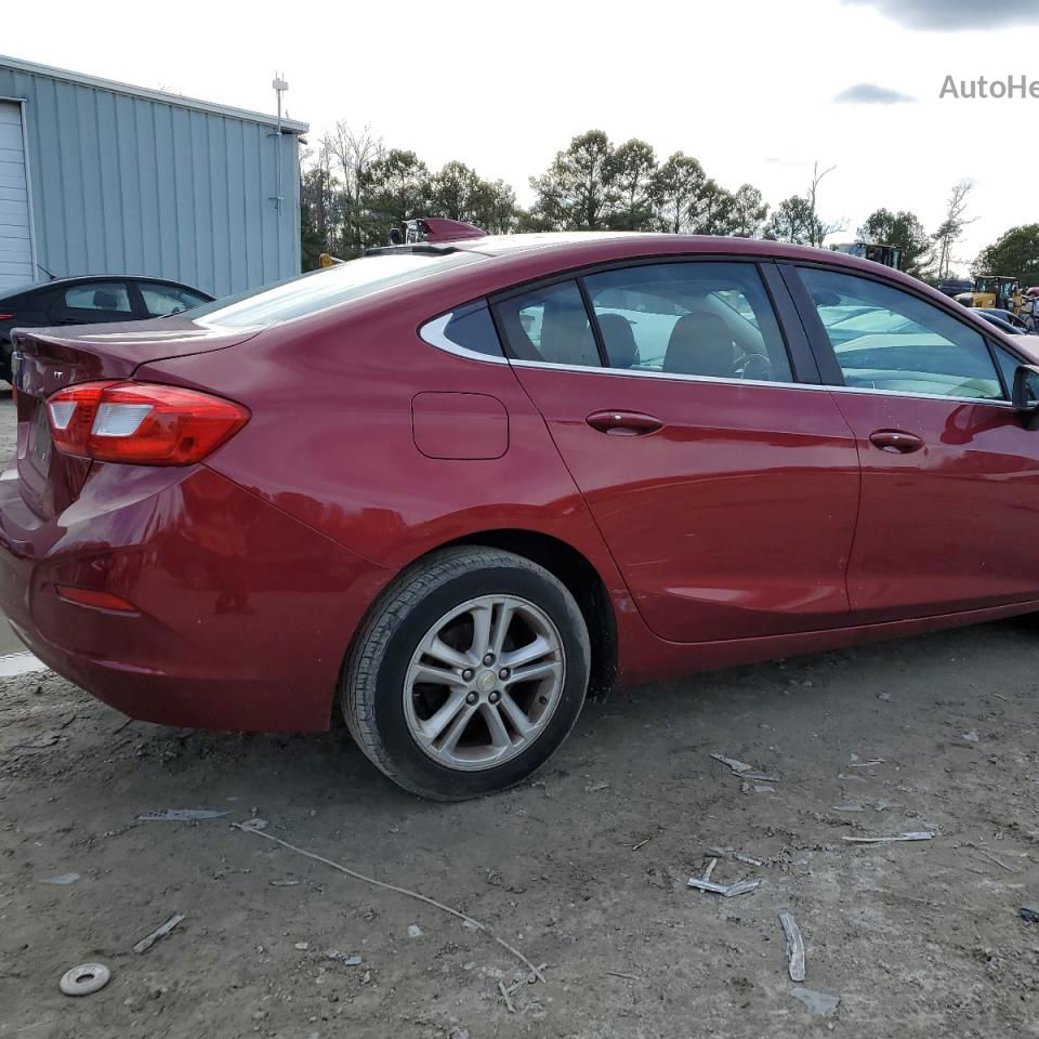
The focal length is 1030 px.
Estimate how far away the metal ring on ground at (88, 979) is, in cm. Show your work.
Opposite edges: (59, 989), (110, 970)
True span ≈ 11.2 cm
Apparent span = √((110 − 59)² + (989 − 970)²) = 54 px
Depth = focal length × true span ÷ apparent span = 1030 × 11.2 ÷ 54 = 213.6 cm
